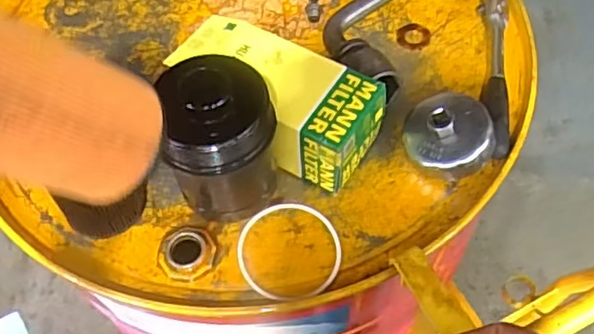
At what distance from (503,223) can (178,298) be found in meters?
1.121

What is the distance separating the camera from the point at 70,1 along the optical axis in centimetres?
67.3

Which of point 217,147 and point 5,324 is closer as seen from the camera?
point 217,147

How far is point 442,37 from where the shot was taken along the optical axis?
24.57 inches

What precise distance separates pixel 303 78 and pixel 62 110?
0.881 ft

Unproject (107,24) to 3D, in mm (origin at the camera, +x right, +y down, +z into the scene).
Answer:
(-205, -154, 655)

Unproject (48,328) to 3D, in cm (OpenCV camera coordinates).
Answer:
(-57.4, 37.3, 141.1)

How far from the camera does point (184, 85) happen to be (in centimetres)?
41.2

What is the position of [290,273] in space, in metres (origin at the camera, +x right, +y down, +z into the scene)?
(-0.005, 0.088, 0.501)

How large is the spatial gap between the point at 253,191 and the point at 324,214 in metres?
0.073

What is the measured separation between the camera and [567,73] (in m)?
1.566

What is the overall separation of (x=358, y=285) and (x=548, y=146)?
1.258 m

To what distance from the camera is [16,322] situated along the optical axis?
1.413 m

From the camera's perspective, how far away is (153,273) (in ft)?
1.665

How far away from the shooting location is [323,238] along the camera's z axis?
51.7cm

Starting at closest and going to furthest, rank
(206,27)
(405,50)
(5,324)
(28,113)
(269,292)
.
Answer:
1. (28,113)
2. (269,292)
3. (206,27)
4. (405,50)
5. (5,324)

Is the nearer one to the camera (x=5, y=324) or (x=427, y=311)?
(x=427, y=311)

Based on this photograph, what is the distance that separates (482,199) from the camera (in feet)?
1.692

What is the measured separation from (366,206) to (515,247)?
1029 millimetres

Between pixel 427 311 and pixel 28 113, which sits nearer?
pixel 28 113

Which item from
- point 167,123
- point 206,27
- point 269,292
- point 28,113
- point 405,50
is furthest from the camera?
point 405,50

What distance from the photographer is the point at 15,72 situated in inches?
9.63

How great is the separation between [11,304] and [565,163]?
140.8 centimetres
